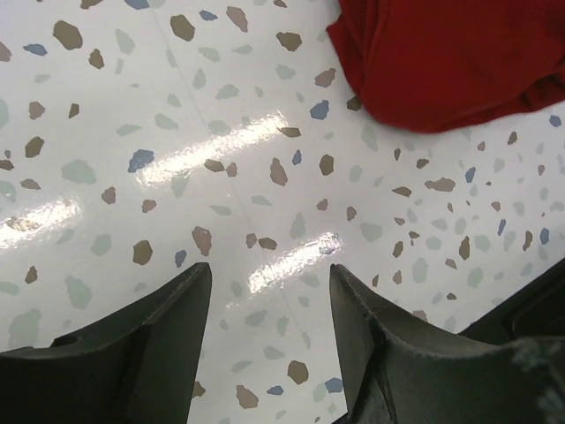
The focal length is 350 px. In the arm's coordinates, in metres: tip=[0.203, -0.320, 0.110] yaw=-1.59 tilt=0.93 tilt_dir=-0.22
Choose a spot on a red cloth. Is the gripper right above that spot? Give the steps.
Red cloth: at (430, 65)
Going straight down, the gripper lands at: (238, 257)
Error right in the image ≈ 0.115 m
Error up in the image ≈ 0.126 m
Image right, in the arm's axes = (cos(yaw), sin(yaw)) = (cos(-1.59), sin(-1.59)) = (-0.019, -1.000)
Image up, in the arm's axes = (-sin(yaw), cos(yaw)) = (1.000, -0.019)
Move = error right · image right + error up · image up = 0.115 · (-0.019, -1.000) + 0.126 · (1.000, -0.019) = (0.124, -0.117) m
Target = tip + move = (0.203, -0.320) + (0.124, -0.117) = (0.327, -0.437) m
Distance to move = √(0.124² + (-0.117)²) = 0.170 m
Lined up (within 0.02 m)? 0.170 ≥ 0.02, so no
